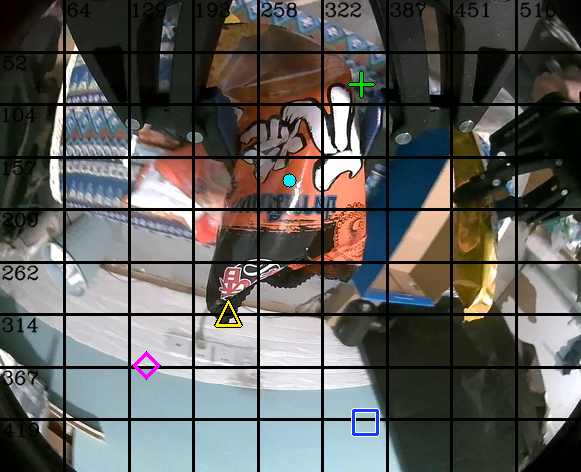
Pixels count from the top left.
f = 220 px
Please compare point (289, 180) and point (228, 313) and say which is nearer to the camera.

Point (289, 180) is the nearer one.

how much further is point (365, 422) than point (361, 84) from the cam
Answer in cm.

36.4 cm farther.

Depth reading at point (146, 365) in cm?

I'd say 52.0 cm.

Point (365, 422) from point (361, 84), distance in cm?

It's about 102.8 cm.

